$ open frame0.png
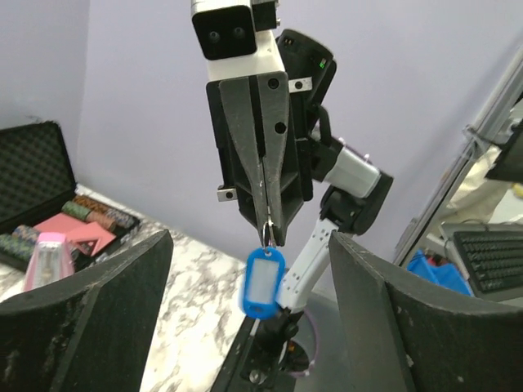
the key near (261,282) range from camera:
183mm
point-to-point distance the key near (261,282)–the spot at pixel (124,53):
920mm
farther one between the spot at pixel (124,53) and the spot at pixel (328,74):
the spot at pixel (124,53)
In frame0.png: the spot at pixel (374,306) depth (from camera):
91mm
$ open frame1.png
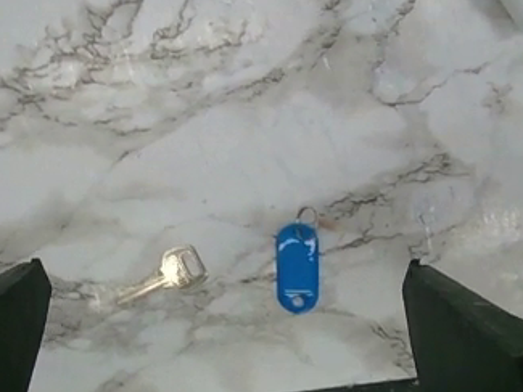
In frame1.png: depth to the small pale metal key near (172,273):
342mm
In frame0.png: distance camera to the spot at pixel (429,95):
729mm
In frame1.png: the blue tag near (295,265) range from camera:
333mm
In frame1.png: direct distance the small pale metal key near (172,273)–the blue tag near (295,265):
67mm
